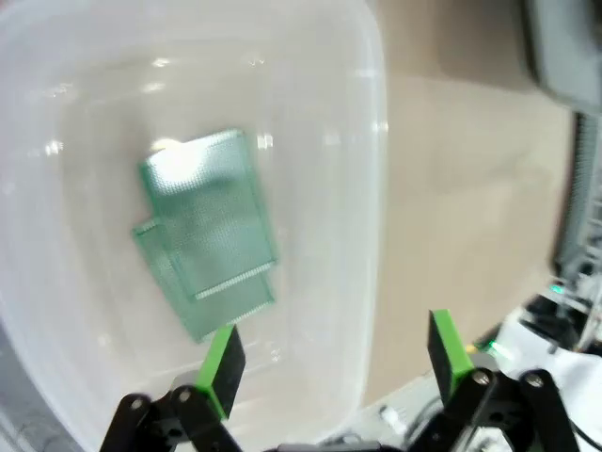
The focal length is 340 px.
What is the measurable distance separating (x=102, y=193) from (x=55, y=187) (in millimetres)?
37

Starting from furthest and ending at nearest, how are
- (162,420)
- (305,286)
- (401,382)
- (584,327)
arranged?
(584,327) → (401,382) → (305,286) → (162,420)

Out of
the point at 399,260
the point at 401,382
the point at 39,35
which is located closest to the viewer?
the point at 39,35

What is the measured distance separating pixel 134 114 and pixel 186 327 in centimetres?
18.0

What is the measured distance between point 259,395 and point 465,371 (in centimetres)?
30.0

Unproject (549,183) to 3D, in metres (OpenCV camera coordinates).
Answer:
(0.471, -0.091, 0.522)

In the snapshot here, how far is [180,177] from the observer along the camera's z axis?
23.8 centimetres

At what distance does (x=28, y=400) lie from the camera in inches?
39.52

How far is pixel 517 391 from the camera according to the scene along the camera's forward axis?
8.4 cm

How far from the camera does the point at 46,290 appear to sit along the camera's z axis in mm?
210

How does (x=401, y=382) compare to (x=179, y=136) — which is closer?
(x=179, y=136)

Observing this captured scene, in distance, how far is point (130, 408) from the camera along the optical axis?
0.290 feet

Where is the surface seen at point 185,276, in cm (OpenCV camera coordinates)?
(-9.3, 3.7, 26.4)

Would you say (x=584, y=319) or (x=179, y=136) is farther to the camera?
(x=584, y=319)

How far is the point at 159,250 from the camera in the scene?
247 mm

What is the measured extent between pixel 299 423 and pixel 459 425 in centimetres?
23.3

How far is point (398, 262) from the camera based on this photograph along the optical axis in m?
0.38

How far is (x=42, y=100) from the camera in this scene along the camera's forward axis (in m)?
0.17

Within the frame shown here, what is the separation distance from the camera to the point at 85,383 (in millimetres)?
244

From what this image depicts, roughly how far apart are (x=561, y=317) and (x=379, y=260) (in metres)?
3.08

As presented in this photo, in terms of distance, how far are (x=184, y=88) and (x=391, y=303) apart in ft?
1.05

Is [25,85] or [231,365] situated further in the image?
[25,85]

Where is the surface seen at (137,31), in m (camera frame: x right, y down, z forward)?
(-0.112, -0.136, 0.187)
